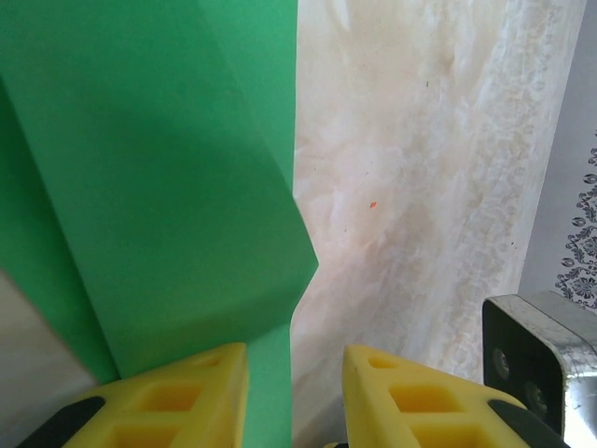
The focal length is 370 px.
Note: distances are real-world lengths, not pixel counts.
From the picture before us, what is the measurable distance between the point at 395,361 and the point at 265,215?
4.6cm

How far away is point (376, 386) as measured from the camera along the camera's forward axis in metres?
0.069

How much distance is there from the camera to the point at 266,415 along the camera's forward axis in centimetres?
11.4

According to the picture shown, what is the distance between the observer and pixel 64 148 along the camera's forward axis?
5.8 centimetres

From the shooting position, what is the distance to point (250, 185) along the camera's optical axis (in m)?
0.087

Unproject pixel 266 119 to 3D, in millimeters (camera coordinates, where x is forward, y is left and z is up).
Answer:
(88, 6, 26)

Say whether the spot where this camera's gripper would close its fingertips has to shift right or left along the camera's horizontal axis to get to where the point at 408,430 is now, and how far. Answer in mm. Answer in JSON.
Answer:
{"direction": "right", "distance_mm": 17}

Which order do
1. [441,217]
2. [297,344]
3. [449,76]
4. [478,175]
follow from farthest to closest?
1. [478,175]
2. [441,217]
3. [449,76]
4. [297,344]

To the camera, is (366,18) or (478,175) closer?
(366,18)

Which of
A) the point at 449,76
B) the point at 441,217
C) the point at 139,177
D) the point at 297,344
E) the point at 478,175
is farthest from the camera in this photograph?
the point at 478,175

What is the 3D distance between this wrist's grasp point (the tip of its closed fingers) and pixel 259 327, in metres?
0.014

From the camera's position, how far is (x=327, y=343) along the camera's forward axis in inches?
5.29

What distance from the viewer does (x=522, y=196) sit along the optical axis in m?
0.369

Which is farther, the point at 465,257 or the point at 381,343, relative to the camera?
the point at 465,257

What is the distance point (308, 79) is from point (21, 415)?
93 mm

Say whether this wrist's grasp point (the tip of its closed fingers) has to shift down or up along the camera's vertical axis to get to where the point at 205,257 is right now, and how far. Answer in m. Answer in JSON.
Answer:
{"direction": "up", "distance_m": 0.028}

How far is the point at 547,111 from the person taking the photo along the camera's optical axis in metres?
0.370

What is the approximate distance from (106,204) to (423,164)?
136 millimetres

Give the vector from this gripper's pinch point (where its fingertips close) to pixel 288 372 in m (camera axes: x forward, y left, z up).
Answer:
(0.023, 0.002, -0.012)

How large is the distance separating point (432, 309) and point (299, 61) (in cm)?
17.8

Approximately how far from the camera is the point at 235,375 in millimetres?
79

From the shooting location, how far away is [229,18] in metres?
0.073

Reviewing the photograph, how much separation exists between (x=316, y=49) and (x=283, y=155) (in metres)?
0.029

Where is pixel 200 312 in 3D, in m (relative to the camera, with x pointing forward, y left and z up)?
(0.085, 0.021, -0.020)

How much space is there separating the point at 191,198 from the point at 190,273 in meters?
0.017

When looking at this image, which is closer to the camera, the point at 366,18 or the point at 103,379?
the point at 103,379

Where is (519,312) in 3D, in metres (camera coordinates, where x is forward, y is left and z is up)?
(0.103, -0.064, -0.024)
